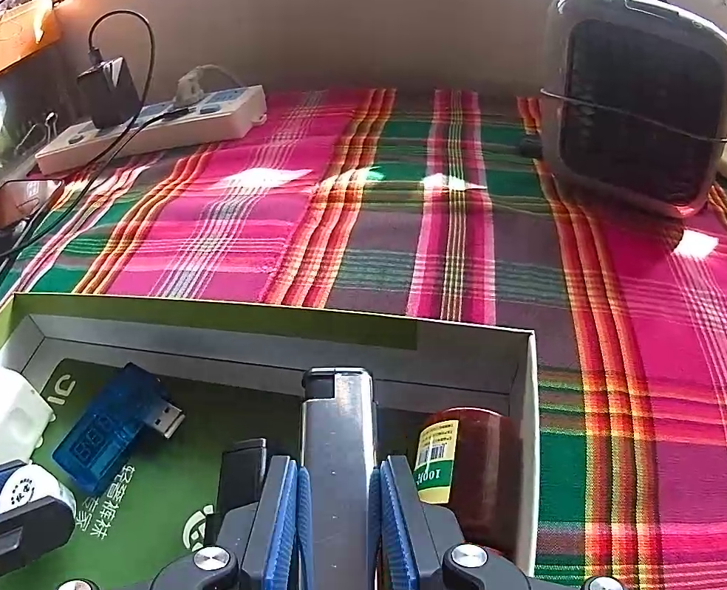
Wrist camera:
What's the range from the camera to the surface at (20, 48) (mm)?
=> Depth: 398 millimeters.
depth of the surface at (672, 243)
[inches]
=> 9.0 inches, roughly.
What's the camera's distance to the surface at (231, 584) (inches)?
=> Depth: 2.7 inches.
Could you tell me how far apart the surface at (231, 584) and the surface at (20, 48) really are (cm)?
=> Somewhere around 65.4 centimeters.
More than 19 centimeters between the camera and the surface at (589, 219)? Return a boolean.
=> True
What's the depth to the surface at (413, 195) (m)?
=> It's 0.264 meters away.
